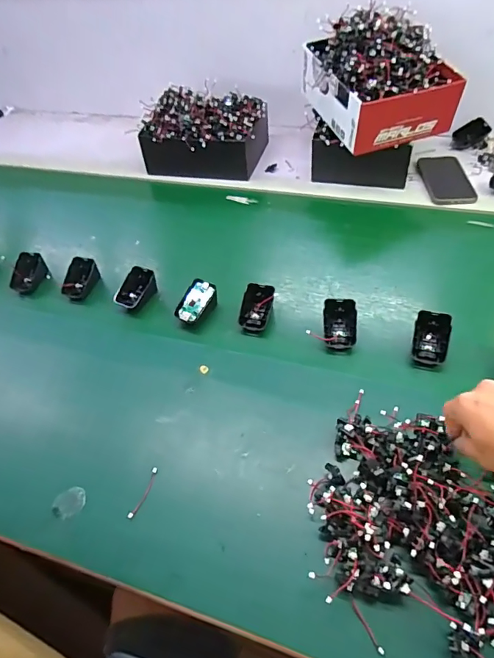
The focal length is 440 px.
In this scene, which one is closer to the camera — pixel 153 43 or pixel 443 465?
pixel 443 465

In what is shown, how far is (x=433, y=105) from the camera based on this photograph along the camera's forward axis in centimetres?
71.4

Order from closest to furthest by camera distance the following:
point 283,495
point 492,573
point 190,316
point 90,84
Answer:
point 492,573
point 283,495
point 190,316
point 90,84

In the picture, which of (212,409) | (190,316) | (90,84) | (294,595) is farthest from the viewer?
(90,84)

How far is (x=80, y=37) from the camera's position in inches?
55.64

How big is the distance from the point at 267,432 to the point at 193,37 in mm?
1377

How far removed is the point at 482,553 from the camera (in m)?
0.389

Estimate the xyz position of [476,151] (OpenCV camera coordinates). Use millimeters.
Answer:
(467, -361, 884)

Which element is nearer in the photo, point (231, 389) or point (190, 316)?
point (231, 389)

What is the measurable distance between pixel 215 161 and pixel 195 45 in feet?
2.660

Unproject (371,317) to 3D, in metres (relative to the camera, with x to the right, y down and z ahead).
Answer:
(0.178, -0.016, 0.621)

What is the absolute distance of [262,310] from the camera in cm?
62.8

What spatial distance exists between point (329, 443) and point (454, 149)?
72.9 centimetres

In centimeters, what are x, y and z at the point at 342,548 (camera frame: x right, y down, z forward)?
(9.0, 20.7, 41.0)

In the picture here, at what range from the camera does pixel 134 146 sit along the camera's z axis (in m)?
0.892

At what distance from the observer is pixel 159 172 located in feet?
3.027

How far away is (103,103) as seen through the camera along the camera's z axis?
157.0 cm

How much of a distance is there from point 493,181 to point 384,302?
34.7 cm

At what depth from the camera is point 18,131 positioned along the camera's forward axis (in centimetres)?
123.0

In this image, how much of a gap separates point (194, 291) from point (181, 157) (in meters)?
0.364

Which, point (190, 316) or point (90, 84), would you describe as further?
point (90, 84)

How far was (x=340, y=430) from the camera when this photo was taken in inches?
19.08

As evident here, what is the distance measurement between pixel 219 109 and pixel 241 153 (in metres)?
0.109
